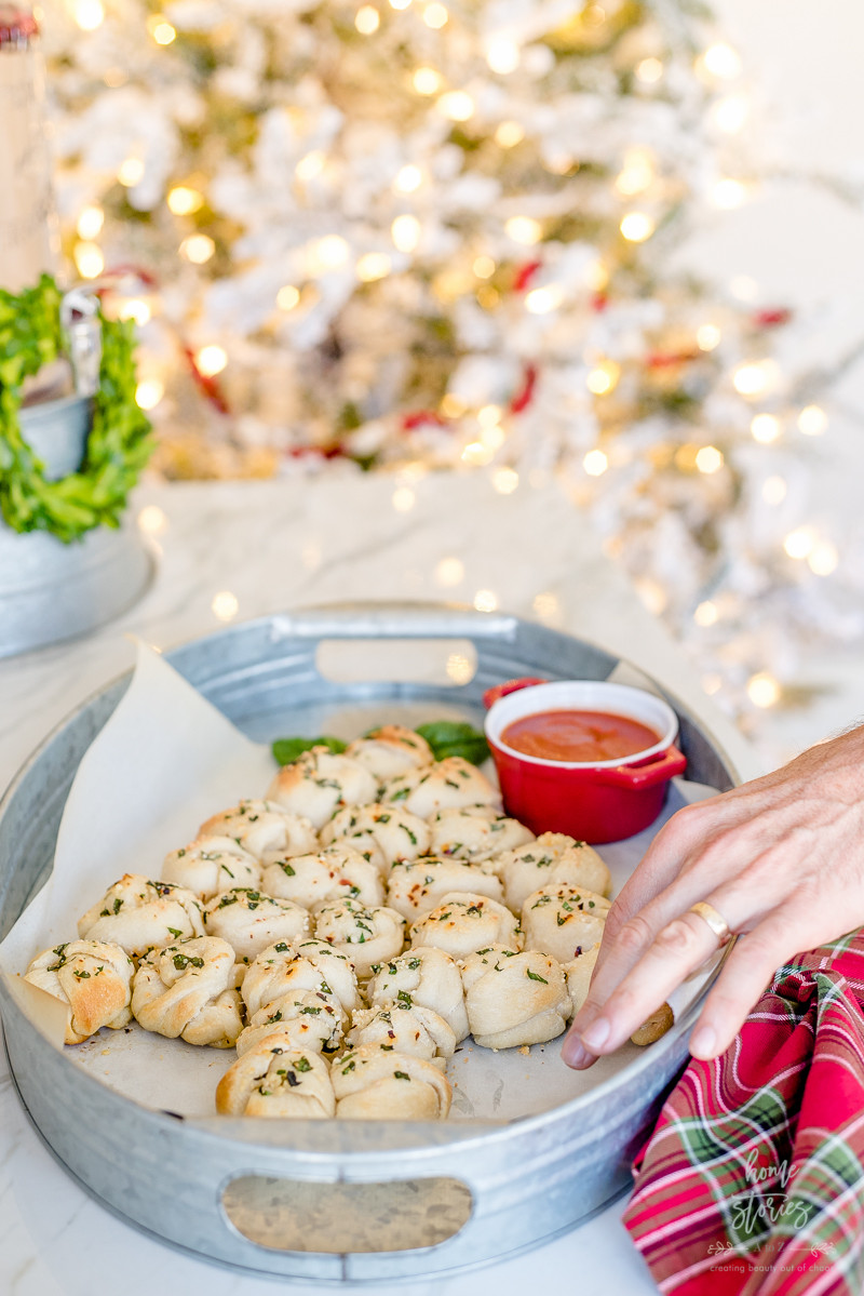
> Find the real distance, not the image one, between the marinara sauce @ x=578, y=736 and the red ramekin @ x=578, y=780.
I get 4.5 centimeters.
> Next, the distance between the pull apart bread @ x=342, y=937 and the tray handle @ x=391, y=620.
Around 23.1 centimeters.
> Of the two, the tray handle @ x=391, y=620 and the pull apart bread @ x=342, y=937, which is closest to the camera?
That's the pull apart bread.
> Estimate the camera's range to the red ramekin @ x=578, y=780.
That's 79.6 centimeters.
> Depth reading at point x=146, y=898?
The camera is 73.5 centimeters from point x=146, y=898.
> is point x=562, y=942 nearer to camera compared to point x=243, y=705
yes
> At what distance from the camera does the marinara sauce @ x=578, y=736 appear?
It's 83.7 centimeters away.
